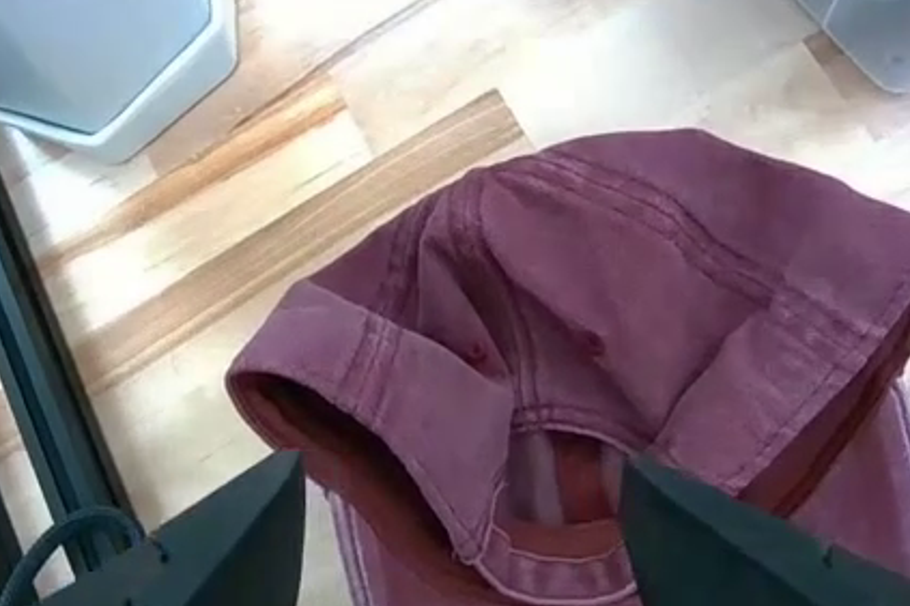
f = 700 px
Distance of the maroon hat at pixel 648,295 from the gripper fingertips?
11.5 centimeters
